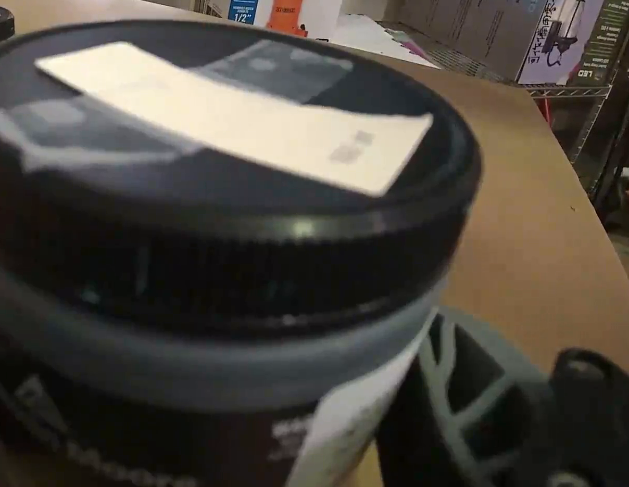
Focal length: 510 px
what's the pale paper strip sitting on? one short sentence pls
The pale paper strip is on top of the black lid of the jar.
What depth does the camera see the black screw lid at pixel (202, 179) at, in mm? No need to be exact.
49
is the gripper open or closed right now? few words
can't tell from this view
Is the point at (620, 449) more in the foreground than the point at (606, 180)?
Yes.
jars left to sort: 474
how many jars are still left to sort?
474 jars
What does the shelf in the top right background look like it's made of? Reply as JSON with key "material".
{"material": "metal wire"}
Looking at this photo, is the point at (601, 142) or the point at (542, 11) farther from where the picture was taken?
point at (601, 142)
